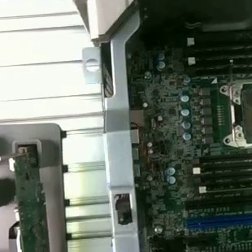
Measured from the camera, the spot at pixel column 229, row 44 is 0.352 m away.
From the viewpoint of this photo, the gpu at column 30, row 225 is 0.307 m away.
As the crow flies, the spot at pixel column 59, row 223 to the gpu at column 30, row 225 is 0.063 m.
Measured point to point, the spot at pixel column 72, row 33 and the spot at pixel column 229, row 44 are 0.177 m apart.
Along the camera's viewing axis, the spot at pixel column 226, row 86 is 0.349 m out.
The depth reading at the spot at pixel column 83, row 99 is 0.376 m.
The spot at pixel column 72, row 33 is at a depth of 0.381 m.
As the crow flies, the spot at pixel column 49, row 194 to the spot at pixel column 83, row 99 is 0.115 m.
